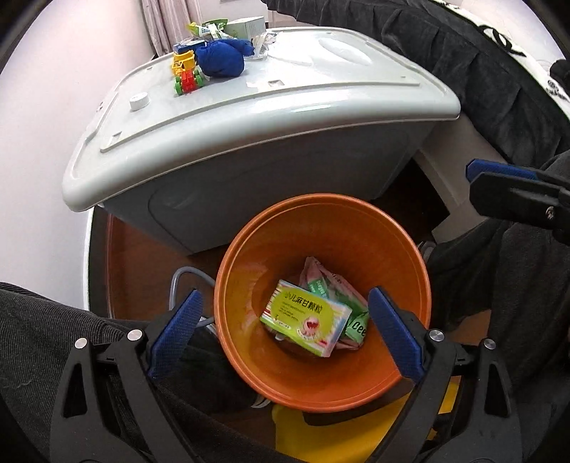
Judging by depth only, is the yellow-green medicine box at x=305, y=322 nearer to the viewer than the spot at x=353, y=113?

no

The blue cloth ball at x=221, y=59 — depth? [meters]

Approximately 0.217 m.

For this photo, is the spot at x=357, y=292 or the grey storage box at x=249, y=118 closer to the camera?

Closer: the grey storage box at x=249, y=118

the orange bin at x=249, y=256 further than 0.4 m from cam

no

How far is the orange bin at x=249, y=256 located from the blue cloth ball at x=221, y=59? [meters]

Around 0.271 m, point to point.

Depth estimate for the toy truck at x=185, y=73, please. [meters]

About 0.236 m from the camera.

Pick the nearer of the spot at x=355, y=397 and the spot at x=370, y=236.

The spot at x=355, y=397 is closer.

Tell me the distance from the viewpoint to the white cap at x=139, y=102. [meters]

About 0.226 m.

